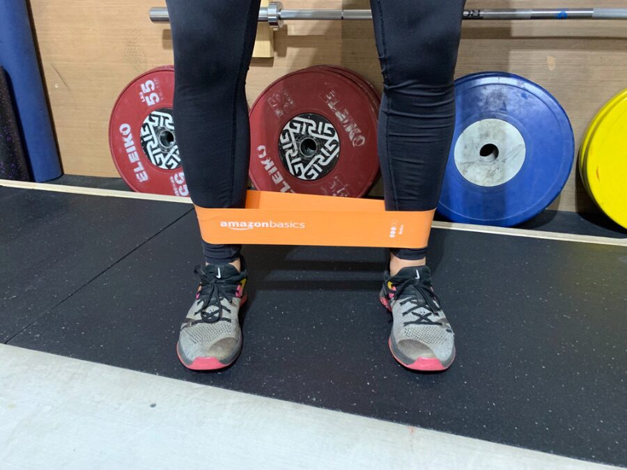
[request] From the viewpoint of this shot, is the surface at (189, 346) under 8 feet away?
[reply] Yes.
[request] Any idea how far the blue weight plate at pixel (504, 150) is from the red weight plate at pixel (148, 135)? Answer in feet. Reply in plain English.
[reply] About 3.6 feet apart.
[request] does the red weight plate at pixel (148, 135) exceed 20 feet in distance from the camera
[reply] No.
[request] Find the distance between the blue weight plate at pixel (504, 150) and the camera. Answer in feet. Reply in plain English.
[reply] Close to 5.4 feet.
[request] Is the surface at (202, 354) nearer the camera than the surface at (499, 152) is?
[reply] Yes.
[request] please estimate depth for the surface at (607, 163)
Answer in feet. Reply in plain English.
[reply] That's 5.4 feet.
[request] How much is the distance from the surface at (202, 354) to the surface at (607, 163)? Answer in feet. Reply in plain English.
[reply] Close to 4.0 feet.
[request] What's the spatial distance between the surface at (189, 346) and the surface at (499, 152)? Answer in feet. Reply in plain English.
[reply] roughly 3.4 feet
